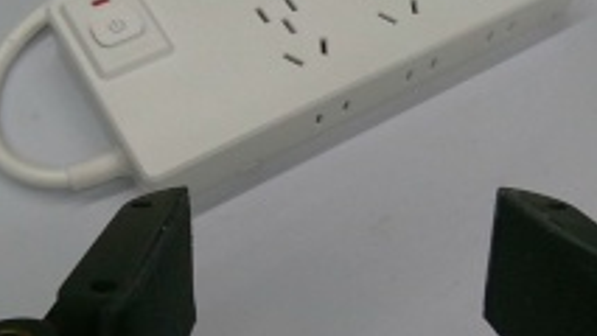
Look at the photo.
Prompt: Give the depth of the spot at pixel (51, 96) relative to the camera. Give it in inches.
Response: Maybe 9.5 in.

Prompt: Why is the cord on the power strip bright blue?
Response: It isn't blue; the cord is white.

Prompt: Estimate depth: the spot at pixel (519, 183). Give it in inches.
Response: Depth: 9.6 in.

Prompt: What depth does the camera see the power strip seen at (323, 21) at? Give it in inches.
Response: About 9.5 in.

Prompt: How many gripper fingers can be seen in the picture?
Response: Two fingers

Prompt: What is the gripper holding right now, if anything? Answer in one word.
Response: Nothing

